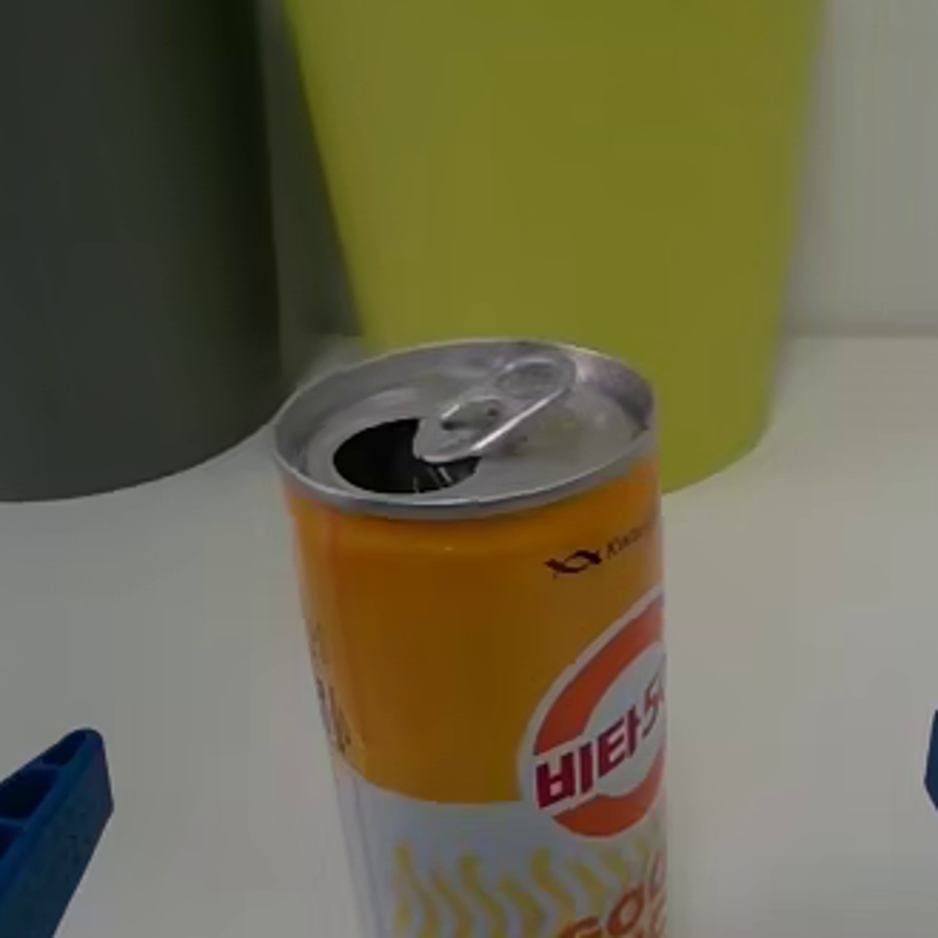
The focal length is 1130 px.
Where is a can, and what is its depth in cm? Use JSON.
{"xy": [483, 580], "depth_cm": 12.9}
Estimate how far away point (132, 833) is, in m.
0.263
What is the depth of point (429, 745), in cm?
14.0
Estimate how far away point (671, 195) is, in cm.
34.8
